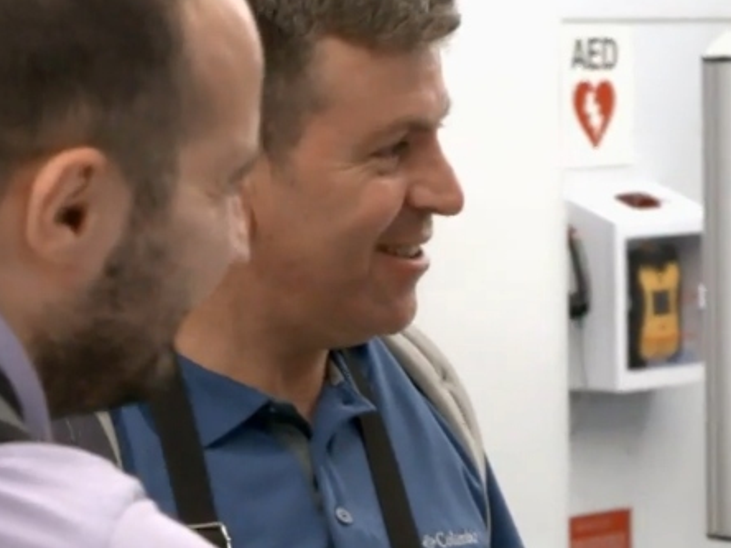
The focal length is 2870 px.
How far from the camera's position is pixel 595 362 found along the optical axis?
6882 mm

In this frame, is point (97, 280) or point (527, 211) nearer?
point (97, 280)

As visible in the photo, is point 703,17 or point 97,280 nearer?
point 97,280

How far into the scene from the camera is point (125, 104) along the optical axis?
145 cm

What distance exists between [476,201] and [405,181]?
3.57 metres

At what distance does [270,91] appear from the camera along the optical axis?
2232 mm

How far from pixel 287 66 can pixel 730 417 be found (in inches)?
103

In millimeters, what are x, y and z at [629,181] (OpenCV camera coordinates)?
(658, -231, 7153)

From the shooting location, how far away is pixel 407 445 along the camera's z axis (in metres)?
2.35

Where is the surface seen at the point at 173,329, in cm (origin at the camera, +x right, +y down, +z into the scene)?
(-10, 3, 155)

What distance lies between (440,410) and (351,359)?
0.38 ft

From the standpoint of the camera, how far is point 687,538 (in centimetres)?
744

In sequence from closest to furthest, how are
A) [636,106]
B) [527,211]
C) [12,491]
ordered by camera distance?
[12,491]
[527,211]
[636,106]

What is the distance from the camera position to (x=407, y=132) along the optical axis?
226 centimetres

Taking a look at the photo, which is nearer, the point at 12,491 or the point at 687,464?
the point at 12,491

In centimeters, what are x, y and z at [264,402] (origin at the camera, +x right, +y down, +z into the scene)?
(-8, 10, 223)

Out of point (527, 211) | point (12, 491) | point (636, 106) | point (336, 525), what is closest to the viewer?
point (12, 491)

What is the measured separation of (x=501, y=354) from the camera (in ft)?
19.4

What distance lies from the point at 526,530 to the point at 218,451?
3819 mm

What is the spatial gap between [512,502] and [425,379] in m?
3.44

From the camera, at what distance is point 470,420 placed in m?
2.50

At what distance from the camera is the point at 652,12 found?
7250 mm

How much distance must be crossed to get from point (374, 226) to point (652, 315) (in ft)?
15.6
